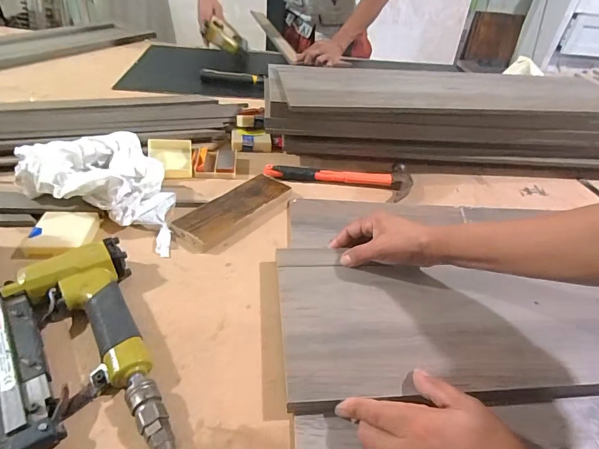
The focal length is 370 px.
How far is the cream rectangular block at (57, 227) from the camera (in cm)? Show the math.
Opposite edges: (31, 230), (98, 230)
Real size across the view ≈ 8.4 cm
Size in pixels = 98 - 31 = 67 px
Depth = focal length × real size / size in pixels = 370 × 8.4 / 67 = 46.4 cm
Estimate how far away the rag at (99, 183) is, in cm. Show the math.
Opposite edges: (14, 149), (166, 217)
Real size across the view ≈ 23.3 cm
Size in pixels = √((166 - 14)² + (217 - 149)²) = 167 px
Depth = focal length × real size / size in pixels = 370 × 23.3 / 167 = 51.6 cm
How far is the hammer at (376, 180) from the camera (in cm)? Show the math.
Opposite edges: (264, 174), (410, 174)
Real size across the view ≈ 25.0 cm
Size in pixels = 410 - 264 = 146 px
Depth = focal length × real size / size in pixels = 370 × 25.0 / 146 = 63.4 cm
